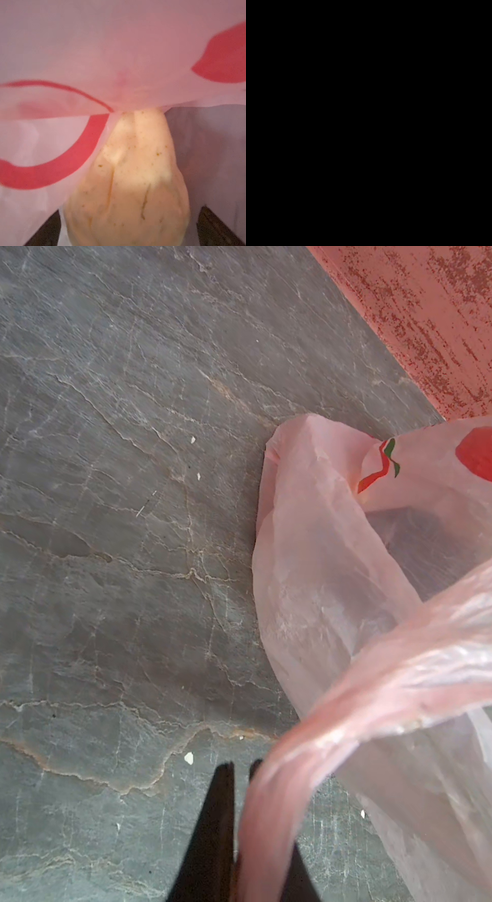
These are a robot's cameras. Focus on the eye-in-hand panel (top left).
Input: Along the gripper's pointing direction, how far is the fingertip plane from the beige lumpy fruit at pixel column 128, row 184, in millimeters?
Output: 13 mm
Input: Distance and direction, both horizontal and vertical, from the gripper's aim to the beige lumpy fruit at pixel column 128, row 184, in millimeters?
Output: Right 2 mm / up 11 mm
